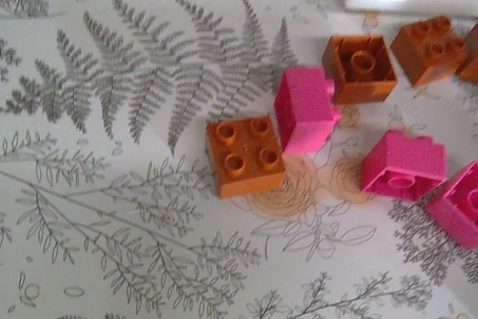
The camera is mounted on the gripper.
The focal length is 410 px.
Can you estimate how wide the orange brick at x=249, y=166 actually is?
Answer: 3.1cm
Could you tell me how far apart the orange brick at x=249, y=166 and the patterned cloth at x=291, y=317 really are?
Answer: 7.2cm
